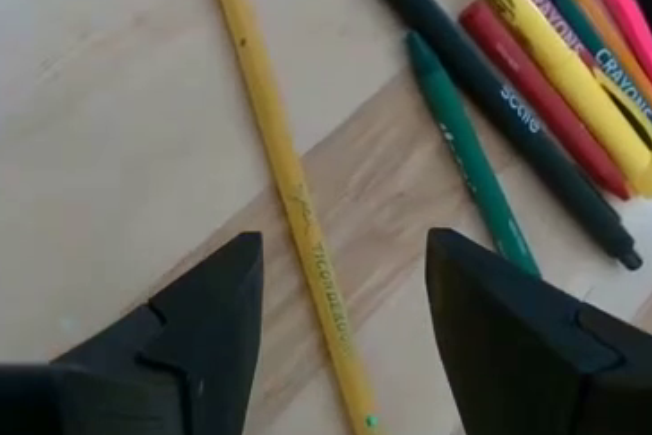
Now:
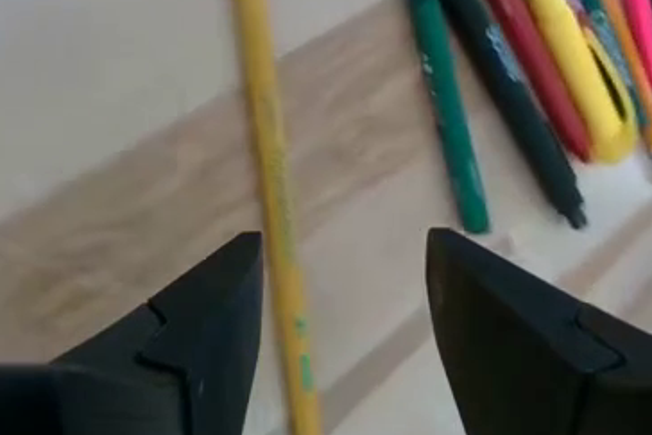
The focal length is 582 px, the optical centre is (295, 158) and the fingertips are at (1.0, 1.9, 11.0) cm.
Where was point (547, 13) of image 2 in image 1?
[551, 60]
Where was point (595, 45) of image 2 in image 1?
[606, 83]
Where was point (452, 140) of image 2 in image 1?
[486, 200]
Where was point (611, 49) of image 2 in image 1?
[623, 82]
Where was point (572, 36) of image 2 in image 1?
[580, 76]
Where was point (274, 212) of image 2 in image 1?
[324, 307]
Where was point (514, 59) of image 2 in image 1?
[531, 111]
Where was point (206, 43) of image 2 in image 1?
[230, 153]
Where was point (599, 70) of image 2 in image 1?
[615, 105]
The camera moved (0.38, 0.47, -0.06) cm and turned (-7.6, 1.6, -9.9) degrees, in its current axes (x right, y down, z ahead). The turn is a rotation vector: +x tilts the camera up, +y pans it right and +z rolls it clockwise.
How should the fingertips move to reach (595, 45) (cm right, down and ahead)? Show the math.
Same point in image 1: (606, 83)
Lens distortion: small
Corrected for the turn = (606, 83) rotated by (7.6, -1.6, 9.9) degrees = (606, 59)
Disparity in y = 59 - 45 = 14 px
Pixels from centre = 59 - 158 = -99 px
Depth = (focal length * move down - pixels from centre * move ahead) / disparity = (582 * 0.47 - (-99) * (-0.06)) / 14 = (273.54 - 5.94) / 14 = 267.6 / 14 = 19.1 cm
Right of the camera = (x - centre x) * depth / focal length = (595 - 295) * 19.1 / 582 = 9.8 cm
Down from the camera = (y - centre y) * depth / focal length = (45 - 158) * 19.1 / 582 = -3.7 cm
From the fingertips = (right, down, depth) - fingertips = (9.8, -3.7, 19.1) - (1.0, 1.9, 11.0) = (8.8, -5.6, 8.1) cm
If I closed now, would that point be between the fingertips? no
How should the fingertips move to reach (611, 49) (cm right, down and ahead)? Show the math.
Same point in image 1: (623, 82)
Lens distortion: small
Corrected for the turn = (623, 82) rotated by (7.6, -1.6, 9.9) degrees = (623, 61)
Disparity in x = 623 - 611 = 12 px
Pixels from centre = 623 - 295 = 328 px
Depth = (focal length * move right - pixels from centre * move ahead) / disparity = (582 * 0.38 - 328 * (-0.06)) / 12 = (221.16 - (-19.68)) / 12 = 240.84 / 12 = 20.1 cm
Right of the camera = (x - centre x) * depth / focal length = (611 - 295) * 20.1 / 582 = 10.9 cm
Down from the camera = (y - centre y) * depth / focal length = (49 - 158) * 20.1 / 582 = -3.8 cm
From the fingertips = (right, down, depth) - fingertips = (10.9, -3.8, 20.1) - (1.0, 1.9, 11.0) = (9.9, -5.7, 9.1) cm
If I closed now, would that point be between the fingertips? no
